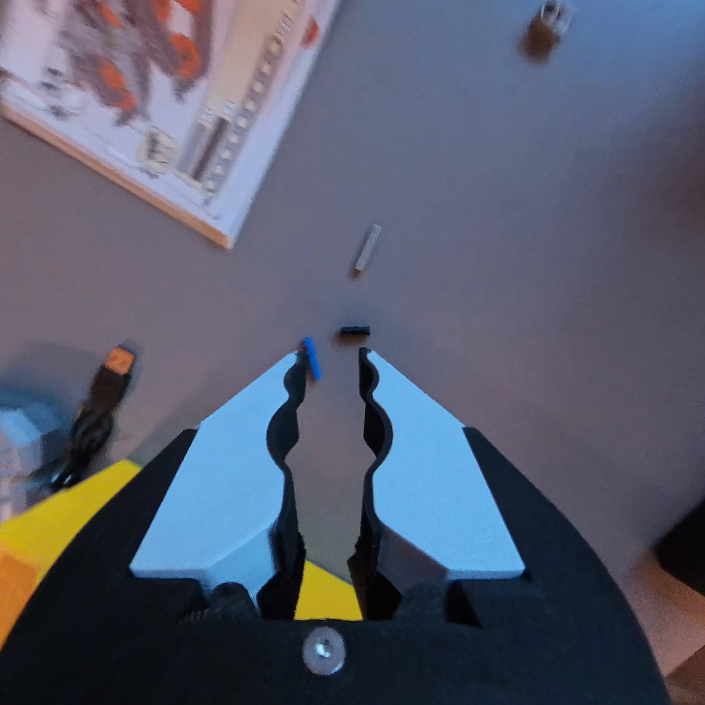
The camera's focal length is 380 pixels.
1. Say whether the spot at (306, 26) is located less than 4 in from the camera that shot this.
no
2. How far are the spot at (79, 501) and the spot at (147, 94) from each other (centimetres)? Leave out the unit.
20.1
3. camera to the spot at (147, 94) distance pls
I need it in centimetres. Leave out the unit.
18.8
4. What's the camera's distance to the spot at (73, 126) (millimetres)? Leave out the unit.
191
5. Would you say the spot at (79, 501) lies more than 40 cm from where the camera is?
no
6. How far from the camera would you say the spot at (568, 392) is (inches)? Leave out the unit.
8.5
